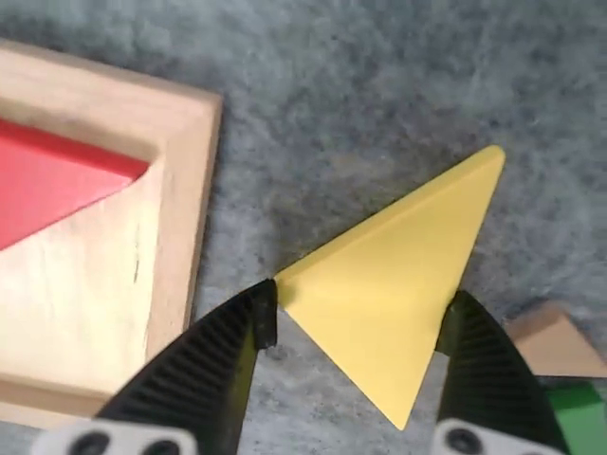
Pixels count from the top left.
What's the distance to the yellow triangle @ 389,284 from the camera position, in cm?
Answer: 11.2 centimeters
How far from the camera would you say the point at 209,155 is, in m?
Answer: 0.101 meters
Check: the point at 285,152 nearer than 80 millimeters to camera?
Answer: no
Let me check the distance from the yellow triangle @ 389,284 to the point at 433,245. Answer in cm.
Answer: 1.6 centimeters
